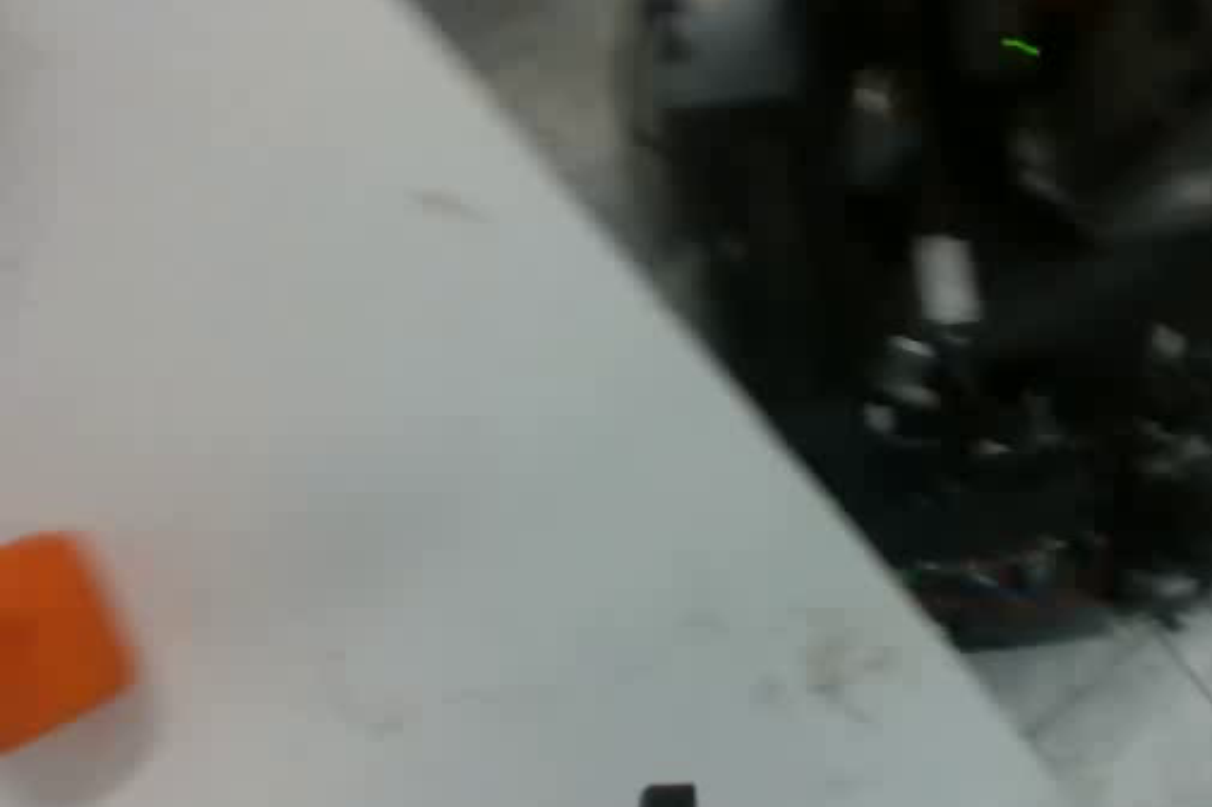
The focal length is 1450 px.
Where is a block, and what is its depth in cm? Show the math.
Position in the image: (54, 637)
Edges: (68, 534), (68, 724)
Span in pixels = 724 - 534 = 190 px
Real span ≈ 5.2 cm
Distance = focal length · real span / span in pixels = 1450 · 5.2 / 190 = 39.7 cm
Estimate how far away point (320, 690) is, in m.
0.431
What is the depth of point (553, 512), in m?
0.437
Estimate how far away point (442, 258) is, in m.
0.431
